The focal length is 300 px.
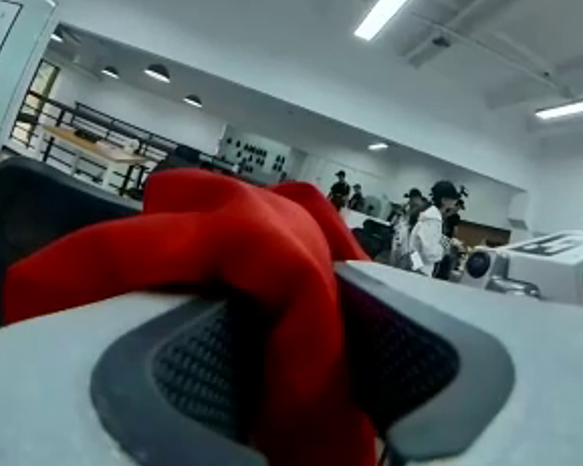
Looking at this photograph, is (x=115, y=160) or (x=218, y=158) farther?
(x=218, y=158)

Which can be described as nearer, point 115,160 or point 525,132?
point 115,160

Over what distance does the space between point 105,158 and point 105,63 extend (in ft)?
10.021

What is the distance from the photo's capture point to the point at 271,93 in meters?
3.906

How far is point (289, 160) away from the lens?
4.932 m

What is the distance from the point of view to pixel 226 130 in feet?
15.500

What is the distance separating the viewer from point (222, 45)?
363.2 cm

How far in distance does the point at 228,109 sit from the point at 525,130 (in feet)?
17.481

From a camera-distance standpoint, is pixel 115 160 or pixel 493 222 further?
pixel 493 222

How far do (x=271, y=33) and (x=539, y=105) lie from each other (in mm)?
4400

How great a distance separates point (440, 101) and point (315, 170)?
92.33 inches

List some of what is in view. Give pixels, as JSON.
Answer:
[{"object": "red fabric", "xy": [247, 241]}]

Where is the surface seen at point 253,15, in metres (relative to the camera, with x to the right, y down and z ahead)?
(-0.583, -3.033, 3.528)

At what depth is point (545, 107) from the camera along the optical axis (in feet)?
9.895

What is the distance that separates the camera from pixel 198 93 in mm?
4543

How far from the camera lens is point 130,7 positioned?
130.10 inches

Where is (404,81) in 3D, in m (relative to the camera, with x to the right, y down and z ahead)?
(1.758, -2.203, 4.037)

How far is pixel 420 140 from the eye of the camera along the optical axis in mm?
4320
